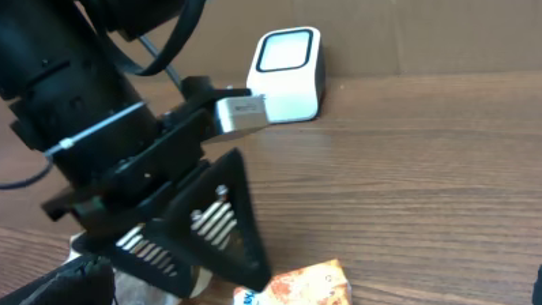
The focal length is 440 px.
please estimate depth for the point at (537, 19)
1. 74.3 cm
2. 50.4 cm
2. 50.4 cm
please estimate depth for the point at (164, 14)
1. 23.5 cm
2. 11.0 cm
1. 23.5 cm
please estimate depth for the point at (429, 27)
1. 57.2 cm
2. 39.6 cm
1. 57.2 cm
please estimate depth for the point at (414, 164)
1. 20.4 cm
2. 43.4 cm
2. 43.4 cm
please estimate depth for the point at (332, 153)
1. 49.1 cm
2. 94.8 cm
1. 49.1 cm
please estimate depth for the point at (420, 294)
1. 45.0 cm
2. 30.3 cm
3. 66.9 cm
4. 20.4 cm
2. 30.3 cm
